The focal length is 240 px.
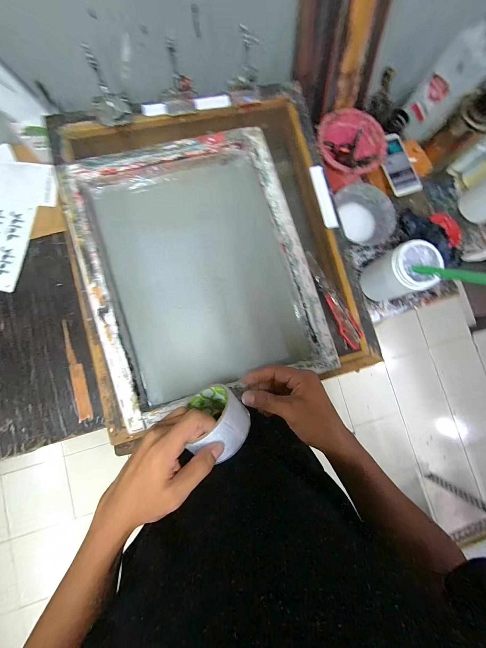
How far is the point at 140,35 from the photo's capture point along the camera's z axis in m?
0.443

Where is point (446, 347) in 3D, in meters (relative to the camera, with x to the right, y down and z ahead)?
(1.287, 0.151, 1.504)

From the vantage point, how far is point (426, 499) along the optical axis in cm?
127.0

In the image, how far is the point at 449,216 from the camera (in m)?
0.654

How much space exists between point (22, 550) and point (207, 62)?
217.4cm

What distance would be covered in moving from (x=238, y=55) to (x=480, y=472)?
2092 millimetres

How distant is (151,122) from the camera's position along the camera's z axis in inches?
18.28

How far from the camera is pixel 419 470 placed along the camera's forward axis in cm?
131.7

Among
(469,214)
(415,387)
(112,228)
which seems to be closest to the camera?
(112,228)

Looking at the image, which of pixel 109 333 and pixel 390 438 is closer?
pixel 109 333

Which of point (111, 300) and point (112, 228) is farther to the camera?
point (112, 228)

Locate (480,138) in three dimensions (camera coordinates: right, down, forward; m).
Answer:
(0.590, -0.461, 0.591)

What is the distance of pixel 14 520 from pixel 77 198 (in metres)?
1.750

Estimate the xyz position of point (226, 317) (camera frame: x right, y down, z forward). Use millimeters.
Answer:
(-31, -12, 439)

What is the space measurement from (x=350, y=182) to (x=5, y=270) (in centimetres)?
84.1

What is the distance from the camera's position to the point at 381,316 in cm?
61.2

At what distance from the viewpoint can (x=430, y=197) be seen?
0.683 metres

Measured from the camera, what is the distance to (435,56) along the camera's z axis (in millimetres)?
560

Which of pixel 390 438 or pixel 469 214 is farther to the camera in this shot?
pixel 390 438

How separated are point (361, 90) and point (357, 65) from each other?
6.8cm

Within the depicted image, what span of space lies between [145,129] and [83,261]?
0.307 metres

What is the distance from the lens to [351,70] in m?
0.522

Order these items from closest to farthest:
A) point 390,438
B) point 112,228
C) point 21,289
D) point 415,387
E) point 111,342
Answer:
point 111,342 → point 112,228 → point 21,289 → point 390,438 → point 415,387
